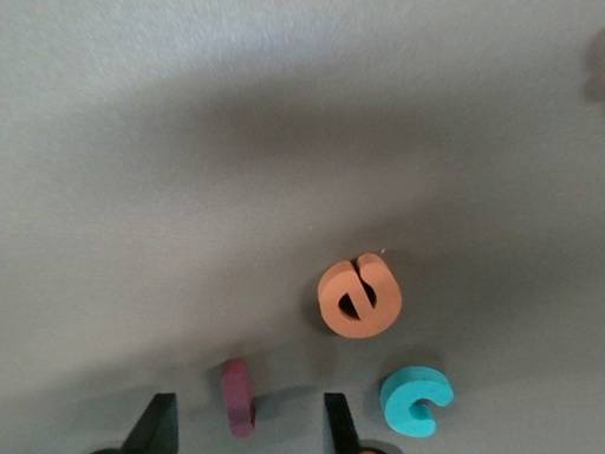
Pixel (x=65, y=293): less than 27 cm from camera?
Yep.
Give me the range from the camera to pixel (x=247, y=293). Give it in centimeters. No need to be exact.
15 cm.
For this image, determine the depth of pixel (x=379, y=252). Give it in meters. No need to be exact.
0.14 m.
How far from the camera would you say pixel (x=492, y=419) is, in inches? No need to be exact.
7 in.
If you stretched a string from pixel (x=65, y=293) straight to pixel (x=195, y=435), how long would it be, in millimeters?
70 mm.
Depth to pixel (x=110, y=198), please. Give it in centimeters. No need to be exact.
13 cm.
